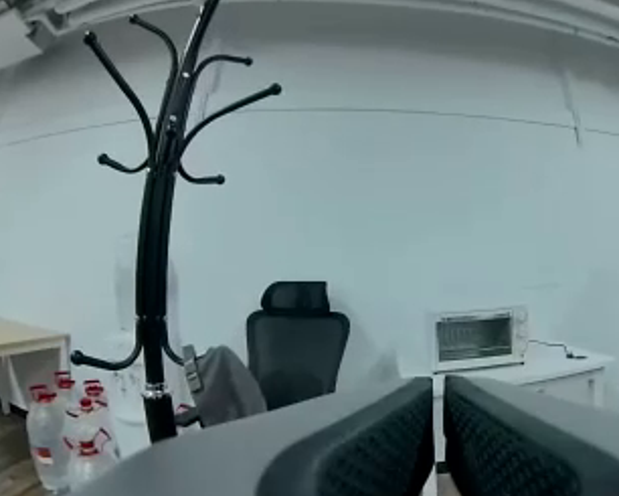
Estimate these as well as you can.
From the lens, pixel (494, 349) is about 1.10 meters away.
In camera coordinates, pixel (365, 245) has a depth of 1.72 meters.
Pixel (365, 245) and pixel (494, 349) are 0.89 meters apart.
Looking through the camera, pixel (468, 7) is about 1.39 meters away.
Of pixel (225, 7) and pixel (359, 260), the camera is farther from pixel (225, 7).
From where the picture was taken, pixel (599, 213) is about 1.39 meters away.
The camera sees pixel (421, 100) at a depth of 1.75 meters.
